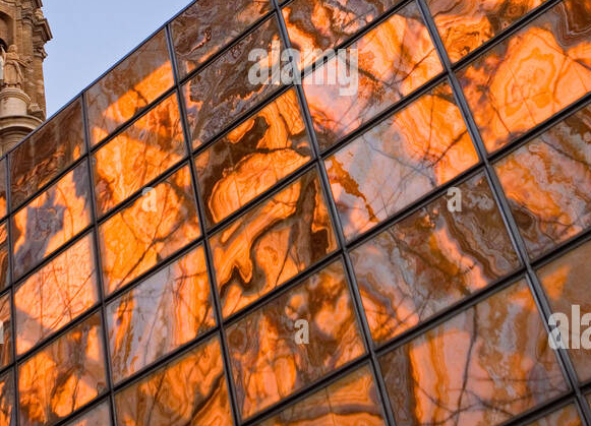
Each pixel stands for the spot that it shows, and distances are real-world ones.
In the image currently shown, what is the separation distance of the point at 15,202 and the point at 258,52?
6687 mm

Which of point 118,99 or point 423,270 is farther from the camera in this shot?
point 118,99

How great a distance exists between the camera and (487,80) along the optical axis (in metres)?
15.2

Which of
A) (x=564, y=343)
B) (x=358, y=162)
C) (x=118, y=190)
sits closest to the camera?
(x=564, y=343)

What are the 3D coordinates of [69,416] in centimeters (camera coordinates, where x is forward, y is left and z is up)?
(1882, 374, -335)

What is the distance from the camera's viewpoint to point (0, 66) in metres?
57.0

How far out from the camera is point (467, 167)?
14.9 m

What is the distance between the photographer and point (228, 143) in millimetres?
18353

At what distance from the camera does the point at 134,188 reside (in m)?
19.7

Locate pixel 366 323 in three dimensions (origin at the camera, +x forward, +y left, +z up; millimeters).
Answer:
(15167, -961, -1486)

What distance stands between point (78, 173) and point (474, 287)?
954 centimetres

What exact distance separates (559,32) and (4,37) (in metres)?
51.4

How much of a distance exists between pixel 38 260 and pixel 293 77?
21.2 ft

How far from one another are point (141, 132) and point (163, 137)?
2.27 feet

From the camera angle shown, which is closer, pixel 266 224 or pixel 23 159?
pixel 266 224

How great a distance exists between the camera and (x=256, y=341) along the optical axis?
53.9ft

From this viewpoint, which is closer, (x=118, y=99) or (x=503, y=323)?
(x=503, y=323)

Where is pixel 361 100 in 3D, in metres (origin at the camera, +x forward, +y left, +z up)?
(16.63, -0.99, 1.70)

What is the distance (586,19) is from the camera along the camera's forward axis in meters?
14.5

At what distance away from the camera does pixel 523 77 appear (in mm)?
14791

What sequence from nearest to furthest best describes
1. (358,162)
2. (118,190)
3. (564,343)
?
(564,343)
(358,162)
(118,190)

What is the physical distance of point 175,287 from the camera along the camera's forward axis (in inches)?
711

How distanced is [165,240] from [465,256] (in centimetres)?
599
